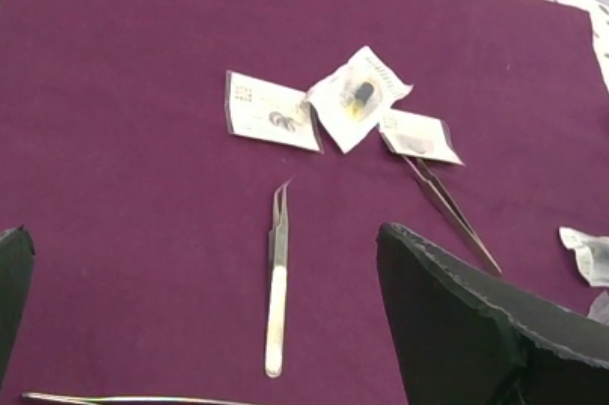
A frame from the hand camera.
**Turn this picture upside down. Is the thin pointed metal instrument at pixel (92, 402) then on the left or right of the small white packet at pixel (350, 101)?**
right

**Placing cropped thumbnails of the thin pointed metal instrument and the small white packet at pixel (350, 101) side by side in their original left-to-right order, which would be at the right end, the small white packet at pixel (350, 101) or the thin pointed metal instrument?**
the small white packet

